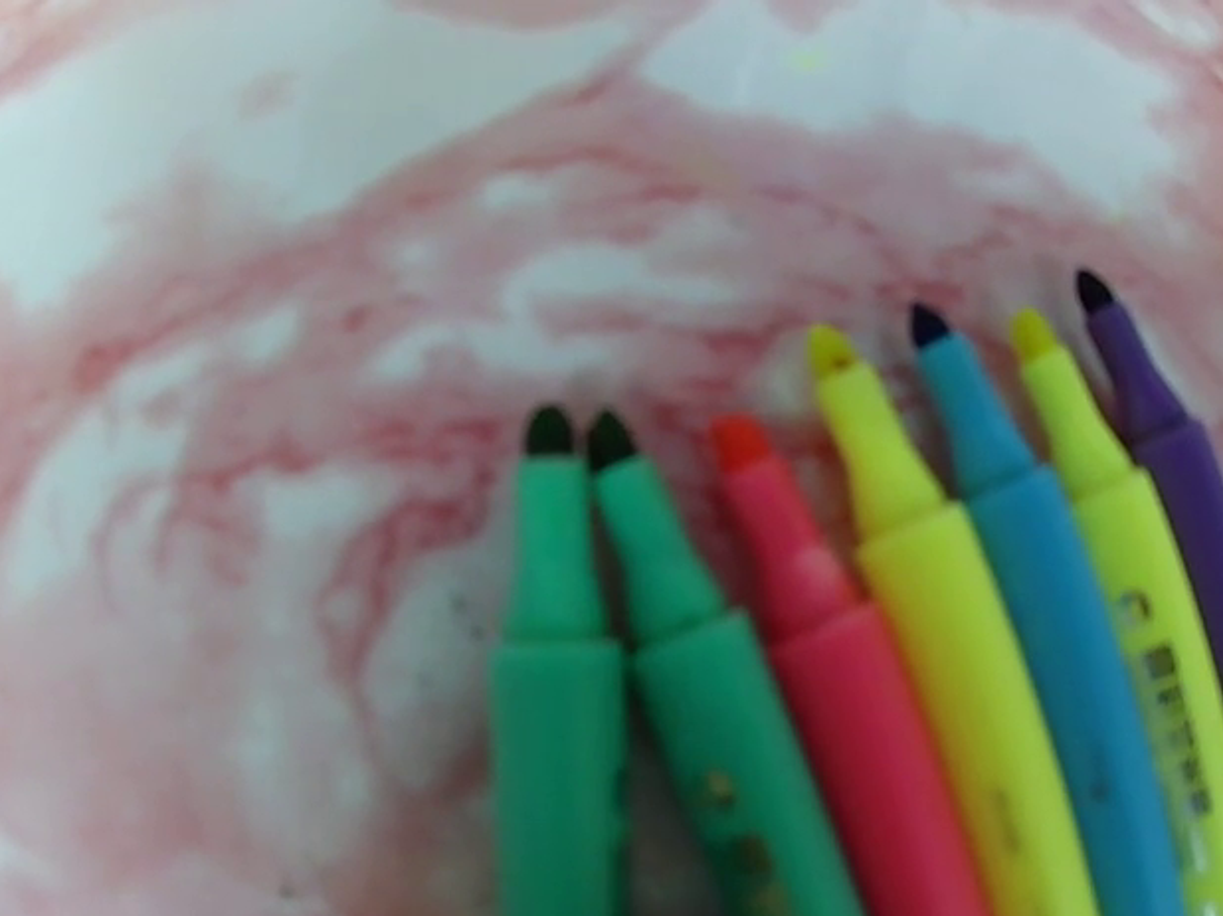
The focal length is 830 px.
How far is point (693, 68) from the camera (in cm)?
10.6
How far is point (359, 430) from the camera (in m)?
0.099
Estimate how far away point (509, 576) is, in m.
0.099
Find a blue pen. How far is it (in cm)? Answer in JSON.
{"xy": [1016, 503], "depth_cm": 8.8}
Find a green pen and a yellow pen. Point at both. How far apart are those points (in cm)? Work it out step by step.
Green pen: at (713, 703), depth ≈ 8.5 cm
Yellow pen: at (923, 560), depth ≈ 8.7 cm
Gap across the image ≈ 2.8 cm
Depth gap = 8.7 − 8.5 = 0.2 cm
Distance = √(gap across the image² + depth gap²) = √(2.8² + 0.2²) = 2.8 cm
